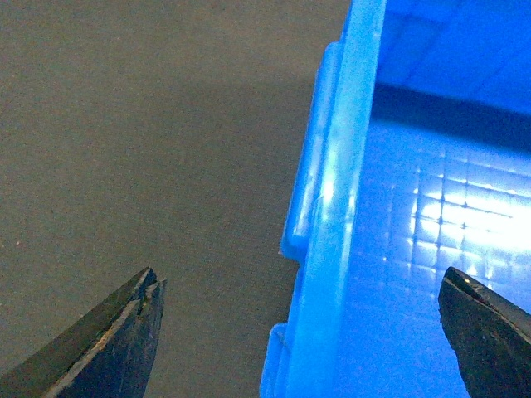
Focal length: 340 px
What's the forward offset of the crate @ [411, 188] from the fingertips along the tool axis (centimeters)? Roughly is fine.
19 cm.
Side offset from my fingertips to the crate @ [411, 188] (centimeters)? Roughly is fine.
Right: 12 cm.
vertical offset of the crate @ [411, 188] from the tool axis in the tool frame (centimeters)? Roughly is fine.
Down: 7 cm.
